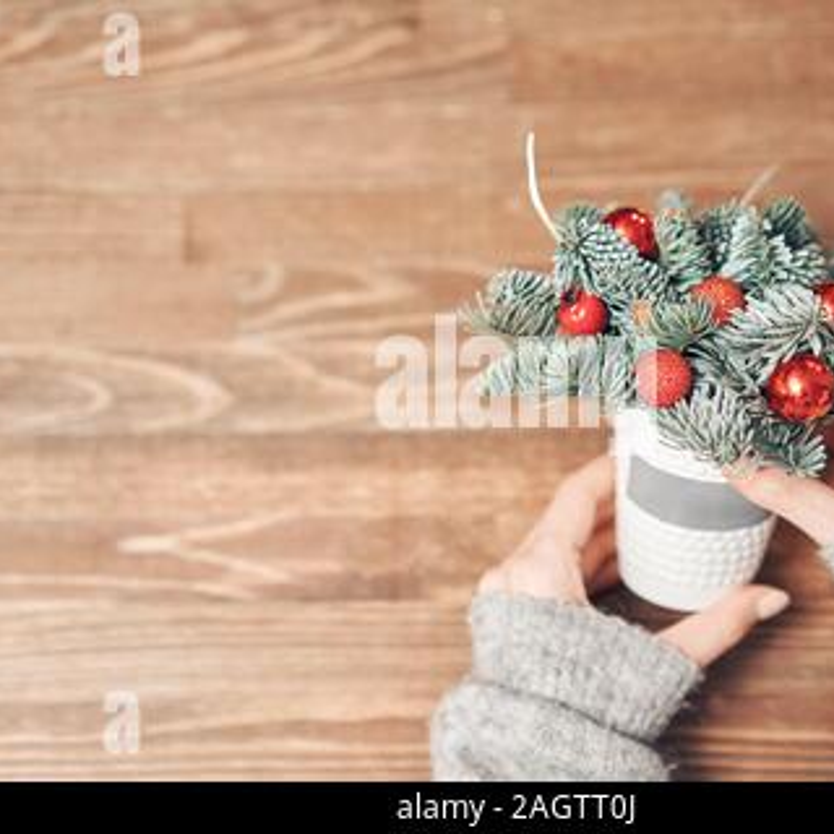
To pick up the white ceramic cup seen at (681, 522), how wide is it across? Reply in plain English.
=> The real-world width of the white ceramic cup seen at (681, 522) is close to 2.5 in.
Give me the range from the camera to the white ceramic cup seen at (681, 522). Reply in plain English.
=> The camera sees the white ceramic cup seen at (681, 522) at a depth of 35.6 in.
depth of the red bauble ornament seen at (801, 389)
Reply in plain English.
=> Measured from the camera, the red bauble ornament seen at (801, 389) is 31.1 in away.
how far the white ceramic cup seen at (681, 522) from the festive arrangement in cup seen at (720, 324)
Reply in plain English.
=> As the crow flies, the white ceramic cup seen at (681, 522) to the festive arrangement in cup seen at (720, 324) is 5.1 in.
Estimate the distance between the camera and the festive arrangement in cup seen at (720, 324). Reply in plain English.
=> The photo places the festive arrangement in cup seen at (720, 324) at a depth of 31.8 in.
